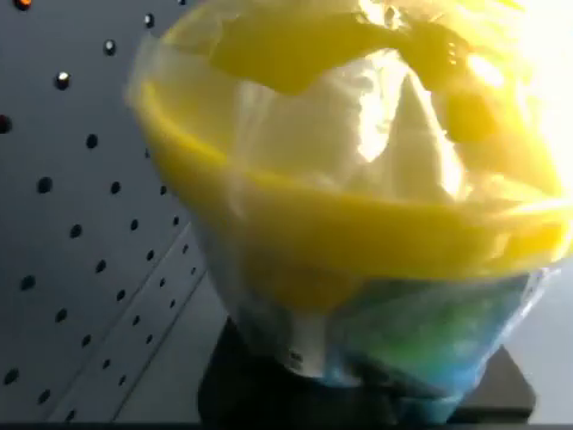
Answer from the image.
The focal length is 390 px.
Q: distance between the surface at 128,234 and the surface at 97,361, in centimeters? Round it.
around 7 centimeters
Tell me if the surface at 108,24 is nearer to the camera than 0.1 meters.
no
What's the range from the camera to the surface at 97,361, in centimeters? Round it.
around 20 centimeters
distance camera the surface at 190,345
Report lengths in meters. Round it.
around 0.25 meters
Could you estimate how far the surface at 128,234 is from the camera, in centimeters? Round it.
around 20 centimeters
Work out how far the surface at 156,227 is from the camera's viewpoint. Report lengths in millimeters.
around 227 millimeters
